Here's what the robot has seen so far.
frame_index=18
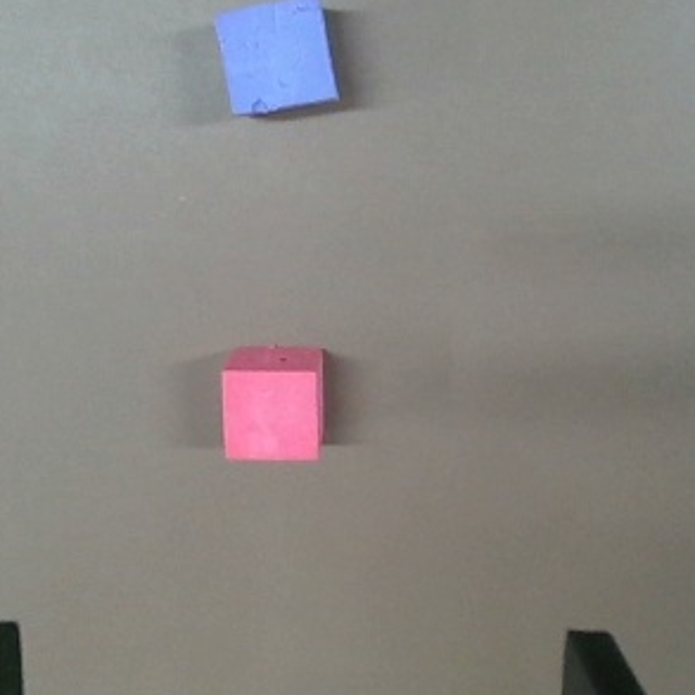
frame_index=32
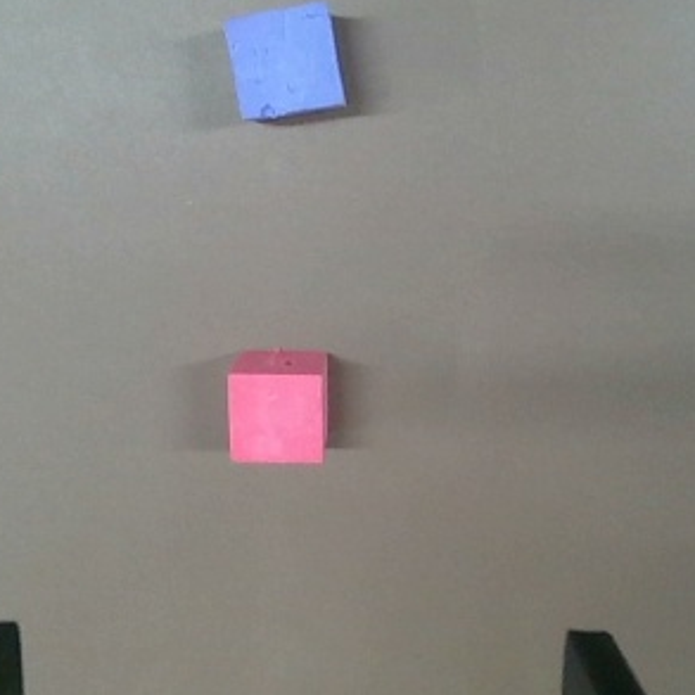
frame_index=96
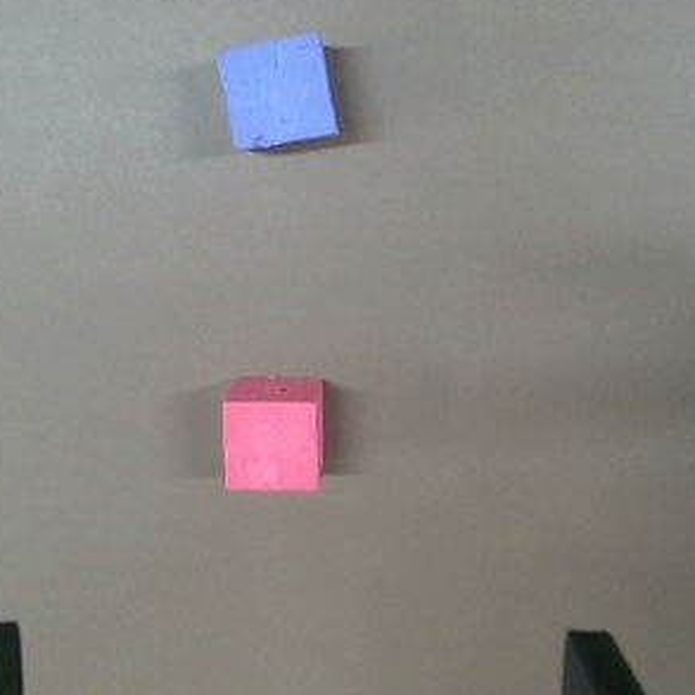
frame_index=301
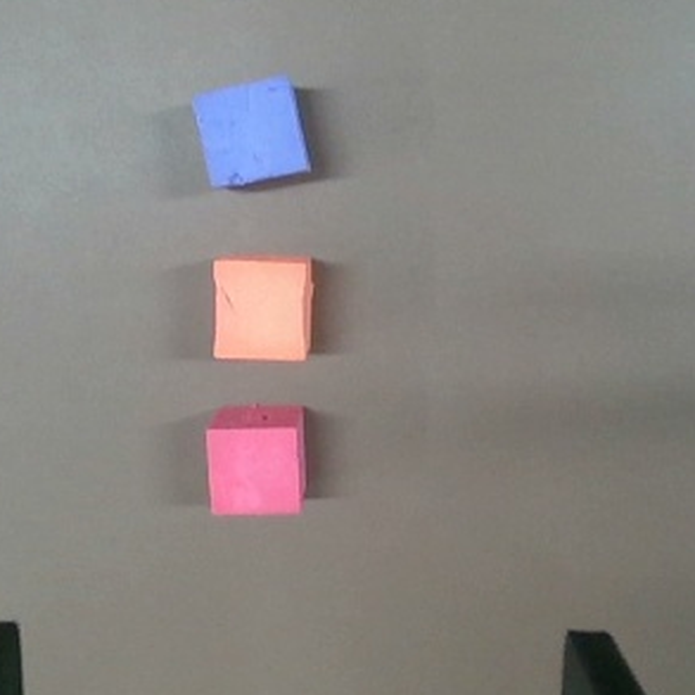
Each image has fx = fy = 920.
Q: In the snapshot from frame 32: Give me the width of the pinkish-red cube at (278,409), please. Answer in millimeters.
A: 65 mm.
